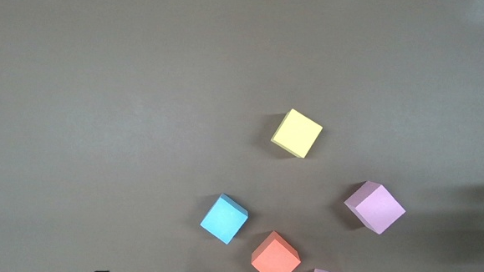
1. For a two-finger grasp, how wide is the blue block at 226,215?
Roughly 5.9 centimeters
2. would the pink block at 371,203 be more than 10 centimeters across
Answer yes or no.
No
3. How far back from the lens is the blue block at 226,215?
Roughly 56.0 centimeters
